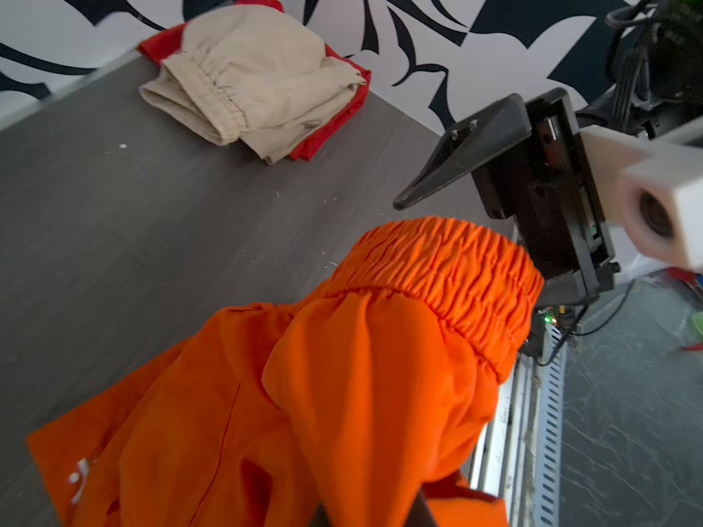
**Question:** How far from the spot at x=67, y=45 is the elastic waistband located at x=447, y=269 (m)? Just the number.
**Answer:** 0.643

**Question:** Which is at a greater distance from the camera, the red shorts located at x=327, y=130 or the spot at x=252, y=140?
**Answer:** red shorts located at x=327, y=130

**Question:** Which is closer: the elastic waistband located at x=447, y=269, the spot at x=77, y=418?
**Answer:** elastic waistband located at x=447, y=269

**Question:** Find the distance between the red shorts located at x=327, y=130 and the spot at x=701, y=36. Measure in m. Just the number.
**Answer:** 0.466

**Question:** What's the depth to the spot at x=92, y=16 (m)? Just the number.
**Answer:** 0.456

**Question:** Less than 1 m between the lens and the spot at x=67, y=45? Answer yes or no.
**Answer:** Yes.

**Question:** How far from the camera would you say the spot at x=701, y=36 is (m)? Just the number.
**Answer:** 0.125

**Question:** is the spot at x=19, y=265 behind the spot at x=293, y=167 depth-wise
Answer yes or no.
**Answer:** No.

